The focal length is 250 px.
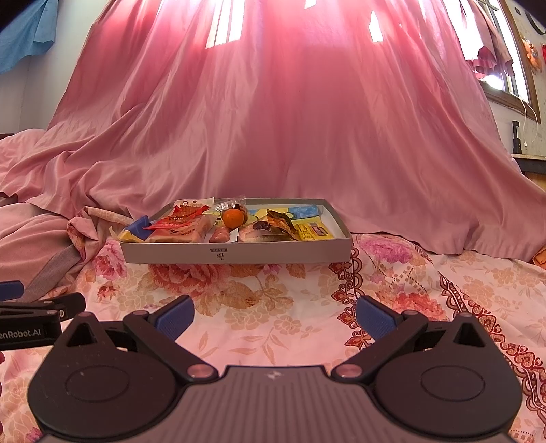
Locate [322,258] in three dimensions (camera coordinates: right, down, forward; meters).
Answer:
(0.065, 0.029, 0.340)

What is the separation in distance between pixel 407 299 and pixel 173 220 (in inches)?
15.73

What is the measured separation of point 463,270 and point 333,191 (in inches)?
14.75

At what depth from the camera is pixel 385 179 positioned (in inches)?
24.05

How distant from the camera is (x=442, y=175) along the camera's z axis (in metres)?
0.533

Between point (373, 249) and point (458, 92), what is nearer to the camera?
point (373, 249)

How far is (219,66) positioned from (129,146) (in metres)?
0.354

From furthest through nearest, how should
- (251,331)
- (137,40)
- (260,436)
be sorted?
(137,40) > (251,331) > (260,436)

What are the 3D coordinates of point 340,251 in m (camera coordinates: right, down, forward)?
(0.088, 0.020, 0.336)

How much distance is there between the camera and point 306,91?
1.987 feet

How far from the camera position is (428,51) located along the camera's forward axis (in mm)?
450

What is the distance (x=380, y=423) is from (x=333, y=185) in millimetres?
638

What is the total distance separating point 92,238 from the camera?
412 mm

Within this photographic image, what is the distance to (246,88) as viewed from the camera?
53.0 centimetres

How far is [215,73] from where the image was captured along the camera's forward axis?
59.7cm

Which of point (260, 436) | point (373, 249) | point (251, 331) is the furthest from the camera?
point (373, 249)

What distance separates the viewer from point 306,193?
25.25 inches

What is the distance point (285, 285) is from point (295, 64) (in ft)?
1.914

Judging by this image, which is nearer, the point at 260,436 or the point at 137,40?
the point at 260,436

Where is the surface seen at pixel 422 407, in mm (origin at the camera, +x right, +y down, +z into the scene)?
(30, 35, 37)

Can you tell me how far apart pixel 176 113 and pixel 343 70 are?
0.501 metres

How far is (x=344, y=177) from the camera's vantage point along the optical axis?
2.078ft

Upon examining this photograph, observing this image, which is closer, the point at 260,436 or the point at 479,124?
the point at 260,436
